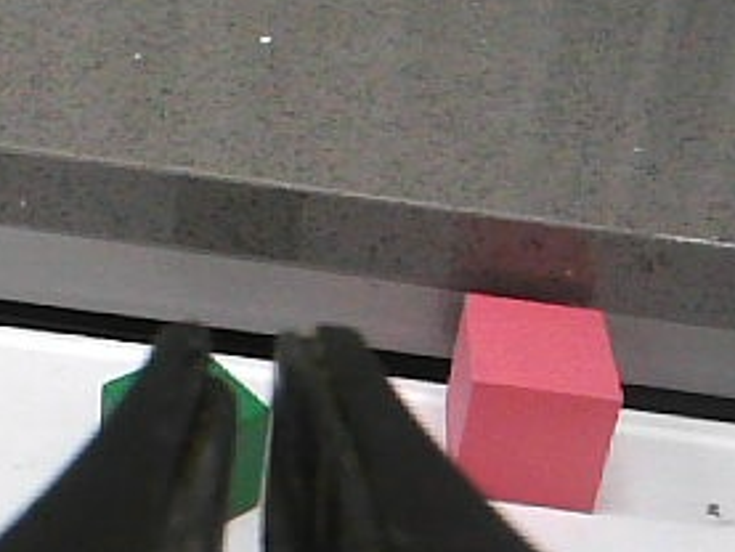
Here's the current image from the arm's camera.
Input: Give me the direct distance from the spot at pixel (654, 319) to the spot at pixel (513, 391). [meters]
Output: 0.099 metres
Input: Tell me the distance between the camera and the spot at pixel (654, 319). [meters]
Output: 0.593 metres.
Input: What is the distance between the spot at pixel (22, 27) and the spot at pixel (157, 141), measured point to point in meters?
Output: Around 0.138 metres, point to point.
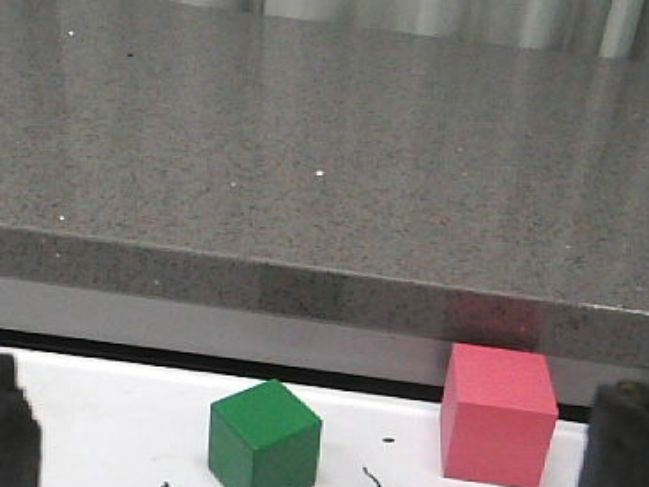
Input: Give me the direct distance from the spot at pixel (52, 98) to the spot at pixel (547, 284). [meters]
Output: 0.476 metres
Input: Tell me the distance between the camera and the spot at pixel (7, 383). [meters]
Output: 0.095 metres.
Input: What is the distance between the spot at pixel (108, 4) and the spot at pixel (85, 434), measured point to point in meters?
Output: Around 0.695 metres, point to point.
